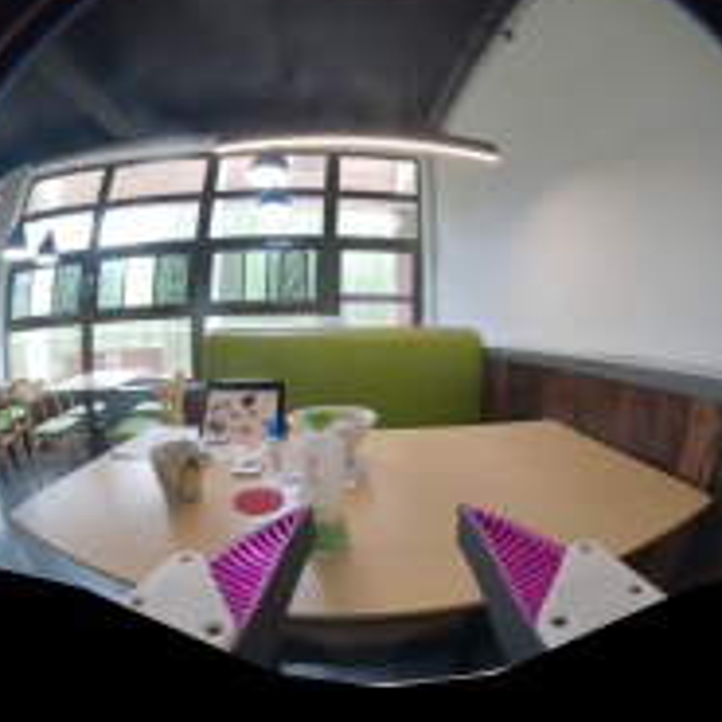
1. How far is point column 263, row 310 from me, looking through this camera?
~333 centimeters
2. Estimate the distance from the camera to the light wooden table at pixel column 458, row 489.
~56 centimeters
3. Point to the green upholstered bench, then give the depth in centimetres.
column 353, row 368, 152 centimeters
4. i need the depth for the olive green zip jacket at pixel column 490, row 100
No olive green zip jacket in view, so I can't say.
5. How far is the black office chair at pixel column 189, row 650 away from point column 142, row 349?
I can't answer that: there isn't a black office chair in the photo.
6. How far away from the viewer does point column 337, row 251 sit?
~339 centimeters
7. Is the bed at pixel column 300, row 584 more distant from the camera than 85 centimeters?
I'd need a view that shows the bed, and this one doesn't.
